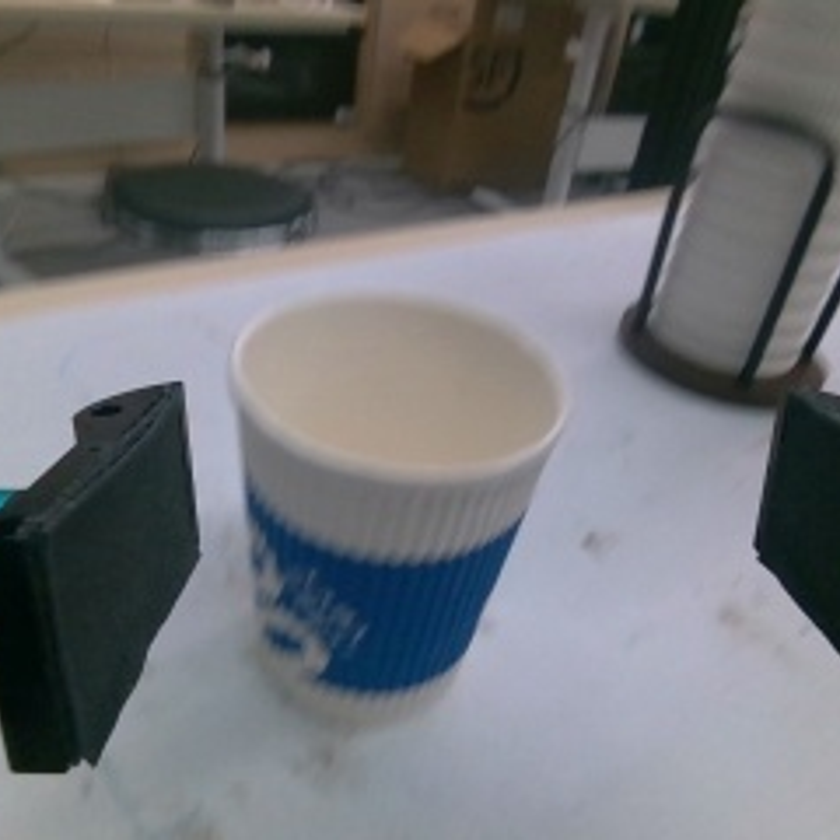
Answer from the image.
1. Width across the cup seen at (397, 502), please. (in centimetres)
6.5 cm.
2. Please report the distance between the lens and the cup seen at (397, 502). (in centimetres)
15.0 cm.
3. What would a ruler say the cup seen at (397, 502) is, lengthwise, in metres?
0.101 m.
